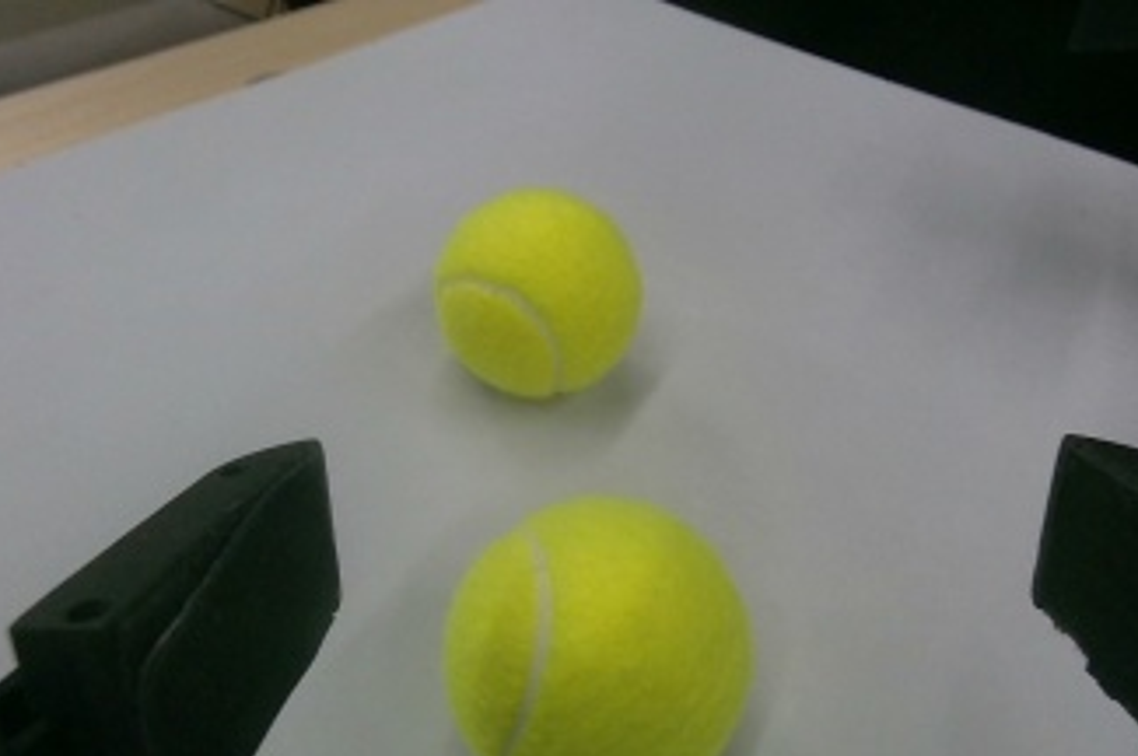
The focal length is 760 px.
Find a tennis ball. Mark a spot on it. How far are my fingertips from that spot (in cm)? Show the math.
Where the fingertips would meet: pixel (674, 470), depth ≈ 11.4 cm
Tennis ball: pixel (597, 628), depth ≈ 14.1 cm
Ahead = object depth - fingertip depth = 14.1 - 11.4 = 2.7 cm
Right of the fingertips ≈ -1.2 cm
Down from the fingertips ≈ 3.1 cm
Straight-line distance = √(ahead² + right² + down²) = √(2.7² + (-1.2)² + 3.1²) = 4.3 cm
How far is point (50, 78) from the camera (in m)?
1.49
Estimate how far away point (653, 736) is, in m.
0.14
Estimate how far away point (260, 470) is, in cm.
8.2
